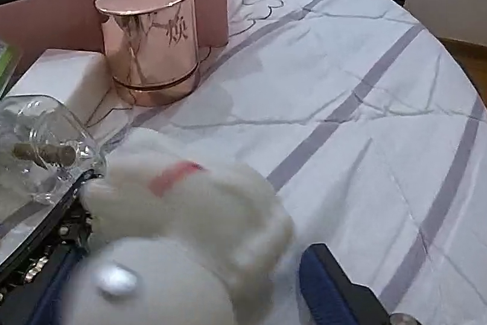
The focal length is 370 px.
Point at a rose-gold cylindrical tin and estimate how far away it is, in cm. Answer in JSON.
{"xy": [148, 15], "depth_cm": 14.5}
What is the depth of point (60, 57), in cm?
17.9
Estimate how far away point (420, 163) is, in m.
0.14
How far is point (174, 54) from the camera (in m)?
0.16
